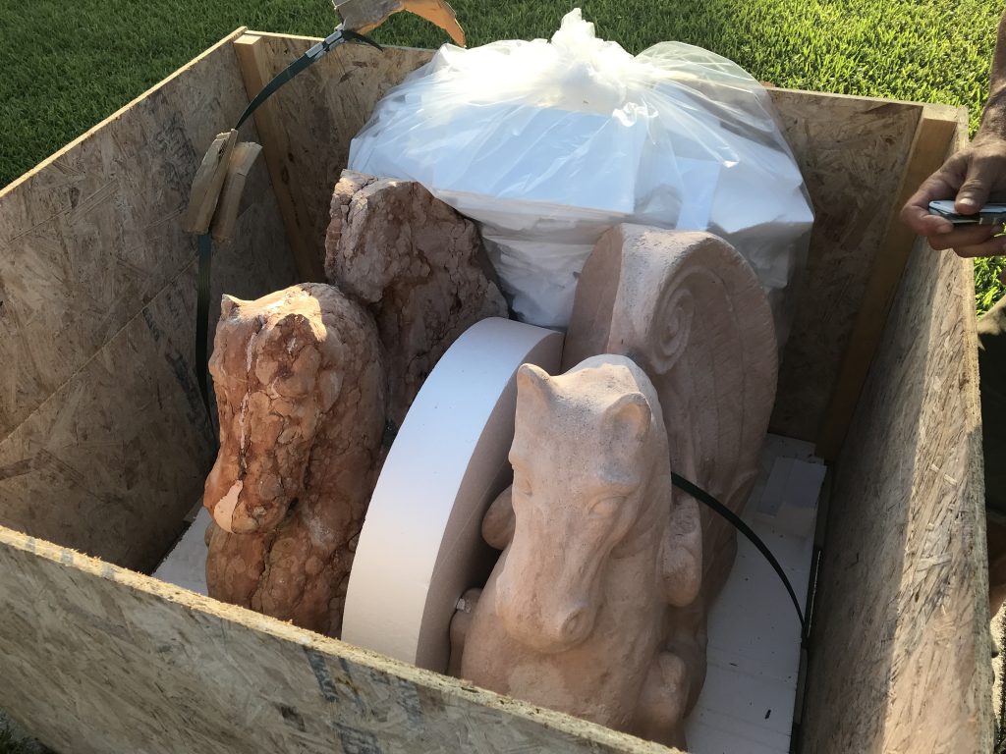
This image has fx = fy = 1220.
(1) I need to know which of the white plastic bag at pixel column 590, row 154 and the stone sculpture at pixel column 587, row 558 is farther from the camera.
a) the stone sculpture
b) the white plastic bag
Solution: b) the white plastic bag
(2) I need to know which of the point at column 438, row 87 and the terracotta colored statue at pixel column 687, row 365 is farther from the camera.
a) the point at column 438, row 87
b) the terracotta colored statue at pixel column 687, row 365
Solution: a) the point at column 438, row 87
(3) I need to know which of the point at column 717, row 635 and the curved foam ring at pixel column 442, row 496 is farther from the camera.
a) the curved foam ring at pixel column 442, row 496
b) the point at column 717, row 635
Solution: b) the point at column 717, row 635
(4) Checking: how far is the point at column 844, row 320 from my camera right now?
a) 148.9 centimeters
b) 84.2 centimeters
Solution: a) 148.9 centimeters
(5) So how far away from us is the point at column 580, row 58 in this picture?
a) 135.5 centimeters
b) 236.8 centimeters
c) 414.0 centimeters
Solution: a) 135.5 centimeters
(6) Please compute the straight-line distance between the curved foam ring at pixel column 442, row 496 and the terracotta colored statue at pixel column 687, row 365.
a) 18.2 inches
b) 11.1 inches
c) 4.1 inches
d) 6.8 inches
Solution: b) 11.1 inches
